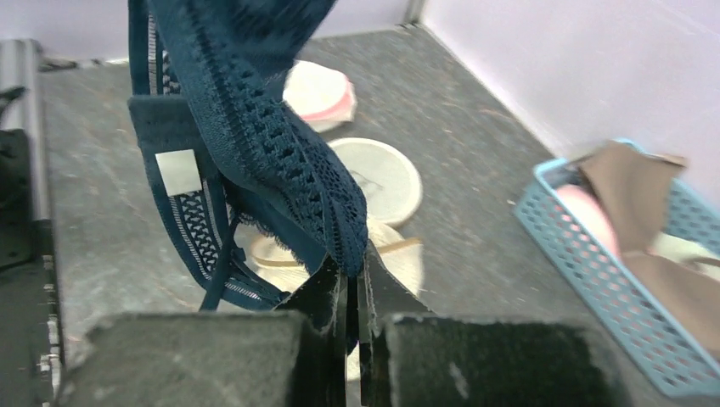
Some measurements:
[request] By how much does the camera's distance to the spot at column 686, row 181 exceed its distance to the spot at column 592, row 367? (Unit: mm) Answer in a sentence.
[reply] Depth difference is 467 mm.
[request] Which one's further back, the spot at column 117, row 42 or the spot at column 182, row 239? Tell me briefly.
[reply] The spot at column 117, row 42, I'd say.
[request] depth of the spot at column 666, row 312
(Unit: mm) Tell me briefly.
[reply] About 371 mm.
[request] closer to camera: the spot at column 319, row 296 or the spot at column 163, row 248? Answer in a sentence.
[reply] The nearer one is the spot at column 319, row 296.
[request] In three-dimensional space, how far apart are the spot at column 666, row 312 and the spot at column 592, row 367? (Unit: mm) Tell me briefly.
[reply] Around 460 mm, point to point.
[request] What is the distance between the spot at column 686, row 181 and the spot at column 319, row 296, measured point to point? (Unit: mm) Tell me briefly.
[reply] Roughly 618 mm in a straight line.
